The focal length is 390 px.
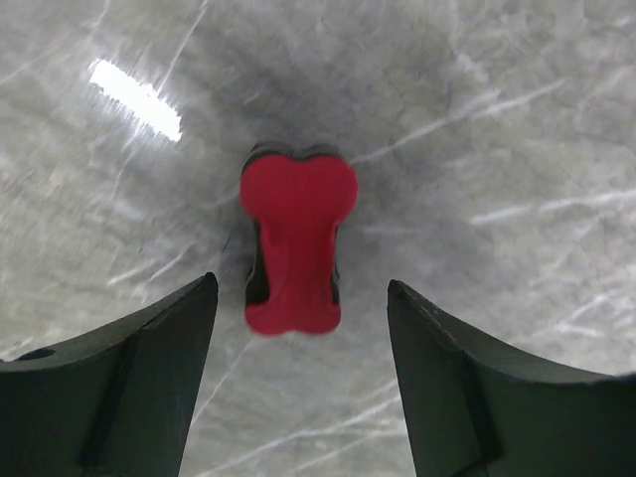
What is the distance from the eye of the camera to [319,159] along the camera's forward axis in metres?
0.123

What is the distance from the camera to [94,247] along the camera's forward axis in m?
0.151

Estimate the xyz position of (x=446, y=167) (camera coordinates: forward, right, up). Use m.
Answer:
(0.145, 0.049, 0.028)

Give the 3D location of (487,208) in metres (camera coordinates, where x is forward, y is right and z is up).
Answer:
(0.155, 0.069, 0.013)

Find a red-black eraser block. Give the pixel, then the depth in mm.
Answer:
(296, 248), 135 mm

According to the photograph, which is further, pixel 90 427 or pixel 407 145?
pixel 407 145

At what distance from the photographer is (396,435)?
0.226m

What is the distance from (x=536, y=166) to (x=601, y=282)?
0.076m

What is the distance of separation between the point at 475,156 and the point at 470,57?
0.035 metres

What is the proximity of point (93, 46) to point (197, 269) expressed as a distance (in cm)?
8.5

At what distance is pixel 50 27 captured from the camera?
11.4 cm

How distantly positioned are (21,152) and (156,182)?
0.146 ft

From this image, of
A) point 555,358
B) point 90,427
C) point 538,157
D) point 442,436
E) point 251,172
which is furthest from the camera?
point 555,358

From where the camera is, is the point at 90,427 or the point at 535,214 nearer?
the point at 90,427

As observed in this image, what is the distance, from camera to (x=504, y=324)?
0.188 meters

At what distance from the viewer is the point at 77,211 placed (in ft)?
0.468

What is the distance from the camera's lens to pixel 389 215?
15.3 centimetres

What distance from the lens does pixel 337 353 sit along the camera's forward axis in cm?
18.9
